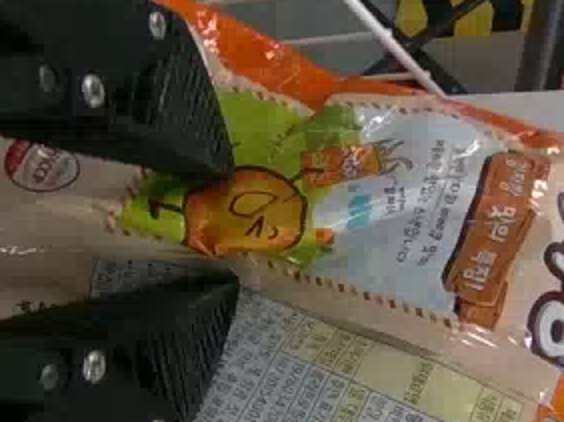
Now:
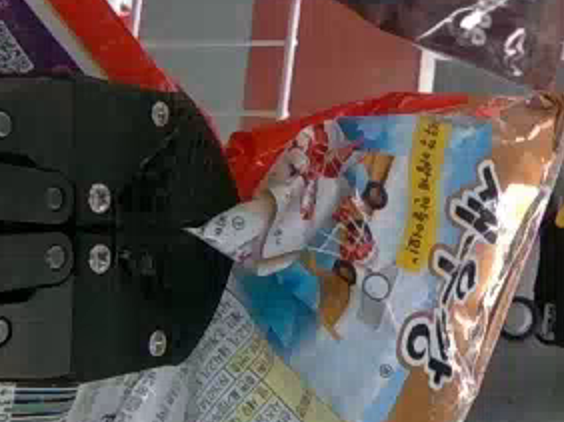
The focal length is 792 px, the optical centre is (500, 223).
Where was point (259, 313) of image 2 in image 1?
out of view
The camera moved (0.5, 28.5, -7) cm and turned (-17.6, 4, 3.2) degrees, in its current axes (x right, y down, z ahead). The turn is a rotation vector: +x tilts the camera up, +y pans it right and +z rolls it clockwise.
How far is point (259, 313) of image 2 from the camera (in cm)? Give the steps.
Match in image 1: out of view, so can't triangulate
Estimated depth ≈ 17.9 cm
